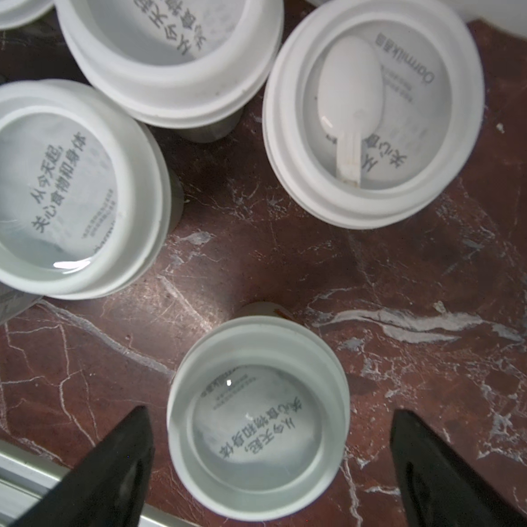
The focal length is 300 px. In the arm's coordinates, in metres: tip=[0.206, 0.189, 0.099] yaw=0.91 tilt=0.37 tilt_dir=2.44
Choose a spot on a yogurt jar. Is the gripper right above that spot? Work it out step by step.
Yogurt jar: at (416, 151)
Where the gripper would land: (271, 405)
Offset right in the image ≈ 0.049 m
Offset up in the image ≈ 0.082 m
Image right, in the arm's axes = (cos(yaw), sin(yaw)) = (cos(0.91), sin(0.91)) = (0.614, 0.790)
Image up, in the arm's axes = (-sin(yaw), cos(yaw)) = (-0.790, 0.614)
Move = offset right × image right + offset up × image up = 0.049 × (0.614, 0.790) + 0.082 × (-0.790, 0.614) = (-0.035, 0.089) m
Target = tip + move = (0.206, 0.189) + (-0.035, 0.089) = (0.171, 0.278) m
Distance to move = √((-0.035)² + 0.089²) = 0.096 m
Lined up (within 0.02 m)? 0.096 ≥ 0.02, so no
